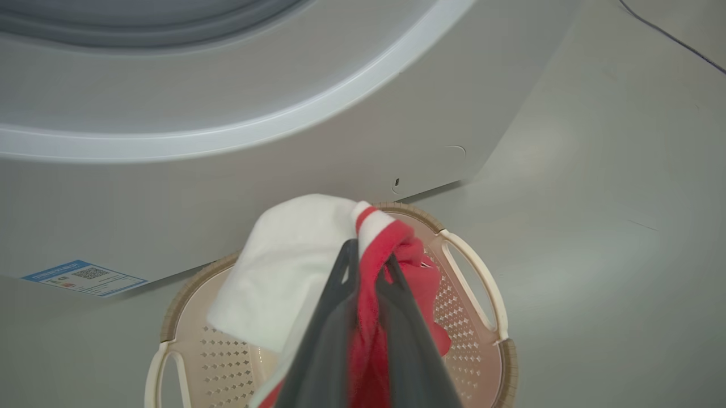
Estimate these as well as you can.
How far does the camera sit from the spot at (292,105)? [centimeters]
21.0 cm
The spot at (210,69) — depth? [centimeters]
16.6 cm
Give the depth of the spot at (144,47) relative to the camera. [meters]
0.149 m
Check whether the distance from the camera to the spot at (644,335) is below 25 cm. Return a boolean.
false
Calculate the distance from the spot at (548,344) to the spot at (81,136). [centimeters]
53.6 cm
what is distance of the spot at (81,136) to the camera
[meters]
0.168 m
